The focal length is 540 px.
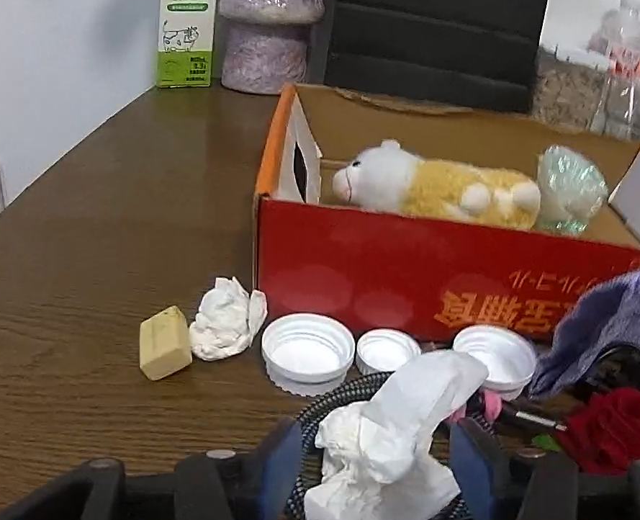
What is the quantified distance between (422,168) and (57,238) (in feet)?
0.788

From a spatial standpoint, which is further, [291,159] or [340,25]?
[340,25]

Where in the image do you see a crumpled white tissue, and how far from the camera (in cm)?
(392,450), 14.8 cm

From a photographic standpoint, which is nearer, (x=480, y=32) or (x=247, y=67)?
(x=480, y=32)

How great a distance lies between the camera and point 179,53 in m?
0.646

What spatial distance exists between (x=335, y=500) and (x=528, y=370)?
0.396 feet

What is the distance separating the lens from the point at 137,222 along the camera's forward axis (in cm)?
35.1

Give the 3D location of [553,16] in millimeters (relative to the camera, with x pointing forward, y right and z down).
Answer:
(673, 329, -362)

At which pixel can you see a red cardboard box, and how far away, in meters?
(381, 261), 0.237 meters

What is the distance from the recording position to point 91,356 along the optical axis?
0.784ft

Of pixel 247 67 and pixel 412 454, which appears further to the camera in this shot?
pixel 247 67

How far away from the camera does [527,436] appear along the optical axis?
0.215 m

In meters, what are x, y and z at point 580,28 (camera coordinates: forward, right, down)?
(0.675, 0.374, -0.351)

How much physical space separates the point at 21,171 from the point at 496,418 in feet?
3.008

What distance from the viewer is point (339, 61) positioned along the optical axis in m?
0.629

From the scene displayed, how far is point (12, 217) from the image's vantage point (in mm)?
346

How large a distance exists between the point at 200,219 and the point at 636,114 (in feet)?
1.960

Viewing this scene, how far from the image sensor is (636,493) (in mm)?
76

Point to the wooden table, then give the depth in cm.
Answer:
[21,319], 25.6 cm

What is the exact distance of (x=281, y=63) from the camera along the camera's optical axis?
2.110 feet
